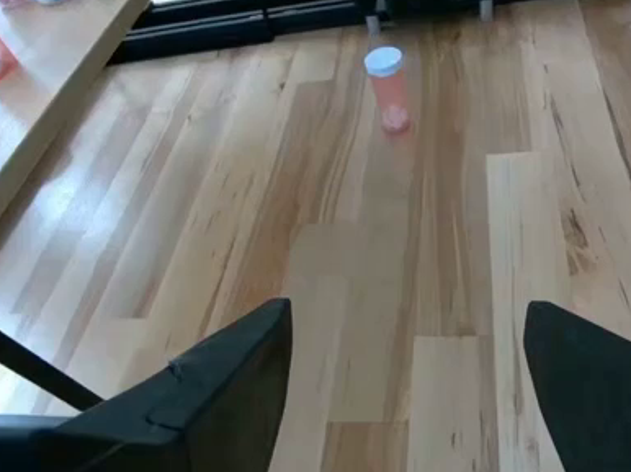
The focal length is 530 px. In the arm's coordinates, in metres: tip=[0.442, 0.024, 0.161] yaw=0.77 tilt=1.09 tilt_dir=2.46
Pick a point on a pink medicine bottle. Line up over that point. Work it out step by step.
Pink medicine bottle: at (384, 61)
Spot straight below the gripper: below the picture
Gap right in the picture ≈ -0.023 m
Gap up in the picture ≈ 0.276 m
Picture right, in the arm's axes = (cos(yaw), sin(yaw)) = (cos(0.77), sin(0.77)) = (0.718, 0.696)
Picture up, in the arm's axes = (-sin(yaw), cos(yaw)) = (-0.696, 0.718)
Move = gap right × picture right + gap up × picture up = -0.023 × (0.718, 0.696) + 0.276 × (-0.696, 0.718) = (-0.209, 0.182) m
New position = tip + move = (0.442, 0.024) + (-0.209, 0.182) = (0.233, 0.206) m
Length of the move = √((-0.209)² + 0.182²) = 0.277 m
Lined up already (within 0.02 m)? 0.277 ≥ 0.02, so no
